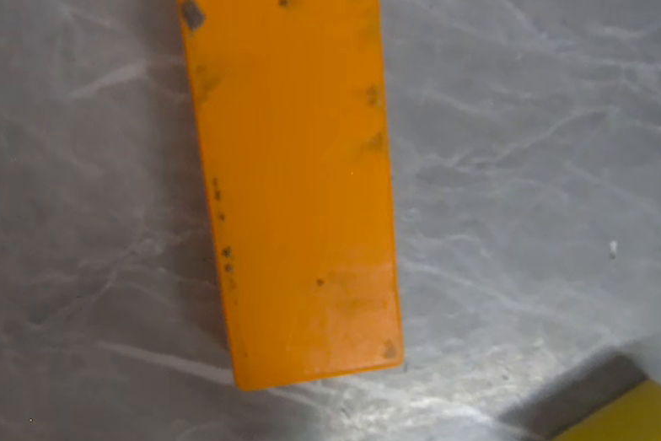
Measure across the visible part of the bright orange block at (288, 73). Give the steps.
Real size ≈ 2.7 cm
Endpoints: (192, 88), (381, 60)
Size in pixels = √((381 - 192)² + (88 - 60)²) = 191 px
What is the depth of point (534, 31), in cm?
9.4
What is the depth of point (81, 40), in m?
0.091
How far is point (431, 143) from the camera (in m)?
0.098
